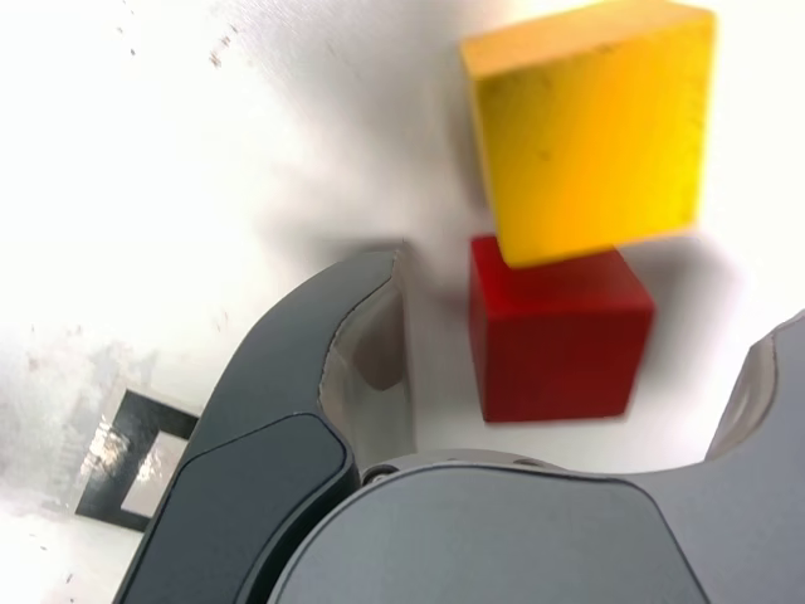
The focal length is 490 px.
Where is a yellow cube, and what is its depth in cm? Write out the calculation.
Pixel: (591, 95)
Edge pixels: (479, 151), (706, 107)
Apparent span = √((706 − 479)² + (151 − 107)²) = 231 px
Real span ≈ 4.0 cm
Depth = focal length × real span ÷ apparent span = 490 × 4.0 ÷ 231 = 8.5 cm
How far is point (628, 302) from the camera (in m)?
0.111
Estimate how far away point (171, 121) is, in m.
0.129
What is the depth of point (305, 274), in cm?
15.7
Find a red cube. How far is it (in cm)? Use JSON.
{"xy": [557, 330], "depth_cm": 11.4}
